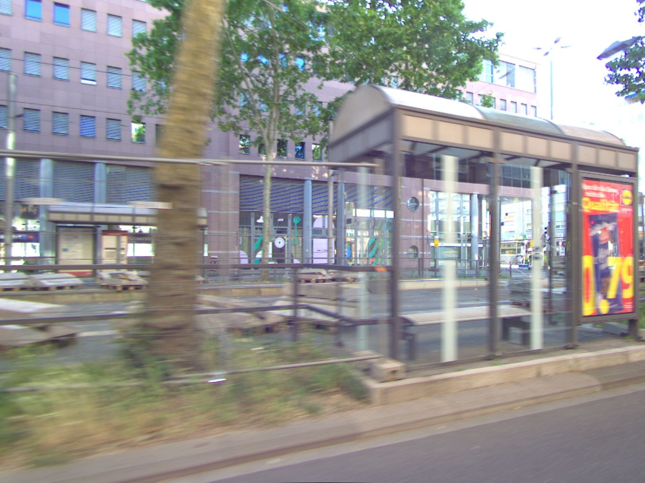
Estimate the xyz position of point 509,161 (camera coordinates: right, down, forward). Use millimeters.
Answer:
(3160, -1303, 6694)

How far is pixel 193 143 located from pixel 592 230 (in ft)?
16.1

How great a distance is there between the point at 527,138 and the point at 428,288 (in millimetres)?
10556

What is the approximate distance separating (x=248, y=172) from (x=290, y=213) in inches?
164

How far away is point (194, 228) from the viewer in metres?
3.77

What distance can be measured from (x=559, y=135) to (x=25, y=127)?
27.6 meters

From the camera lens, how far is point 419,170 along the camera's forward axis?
5.87 meters

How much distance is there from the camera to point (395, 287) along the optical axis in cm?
397

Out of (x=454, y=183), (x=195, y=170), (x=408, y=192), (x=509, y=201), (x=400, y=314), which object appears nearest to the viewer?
(x=195, y=170)

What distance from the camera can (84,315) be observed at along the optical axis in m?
8.49

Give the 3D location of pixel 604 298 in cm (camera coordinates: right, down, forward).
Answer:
(372, 72, 520)

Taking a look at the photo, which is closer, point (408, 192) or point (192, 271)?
point (192, 271)

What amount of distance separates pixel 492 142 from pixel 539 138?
83 centimetres

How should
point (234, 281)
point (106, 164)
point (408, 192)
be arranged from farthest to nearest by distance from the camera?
point (408, 192) > point (106, 164) > point (234, 281)

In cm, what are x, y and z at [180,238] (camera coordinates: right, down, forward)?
(-124, -3, 349)

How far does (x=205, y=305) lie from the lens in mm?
5701

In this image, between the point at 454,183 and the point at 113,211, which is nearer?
the point at 454,183

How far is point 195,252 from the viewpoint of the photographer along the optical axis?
11.2ft

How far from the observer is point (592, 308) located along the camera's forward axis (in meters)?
5.13

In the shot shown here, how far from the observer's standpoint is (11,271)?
1243 cm

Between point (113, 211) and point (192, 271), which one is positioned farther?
point (113, 211)

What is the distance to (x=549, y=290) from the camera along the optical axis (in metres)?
7.32

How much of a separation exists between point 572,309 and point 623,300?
1.13 meters
